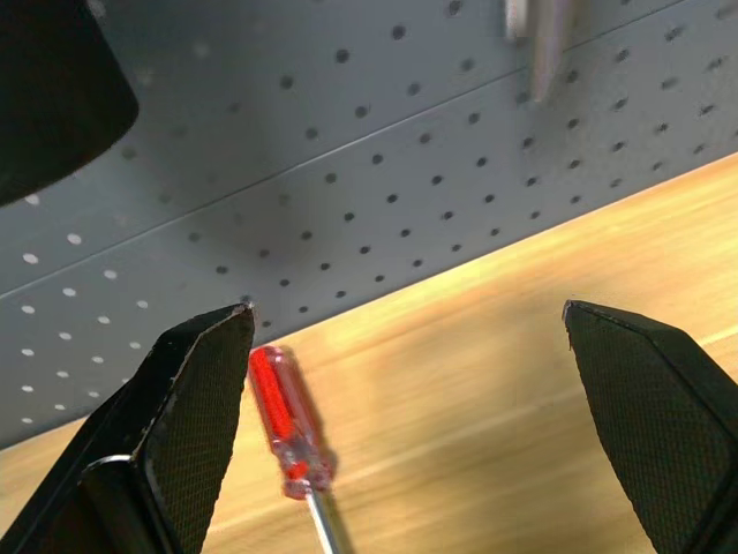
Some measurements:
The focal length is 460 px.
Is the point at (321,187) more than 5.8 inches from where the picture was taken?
yes

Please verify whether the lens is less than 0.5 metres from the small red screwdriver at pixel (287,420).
yes

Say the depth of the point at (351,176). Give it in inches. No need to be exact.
9

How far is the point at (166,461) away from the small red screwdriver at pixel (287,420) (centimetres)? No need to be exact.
17

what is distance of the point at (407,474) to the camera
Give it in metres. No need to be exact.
0.21

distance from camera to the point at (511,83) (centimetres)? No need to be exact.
22

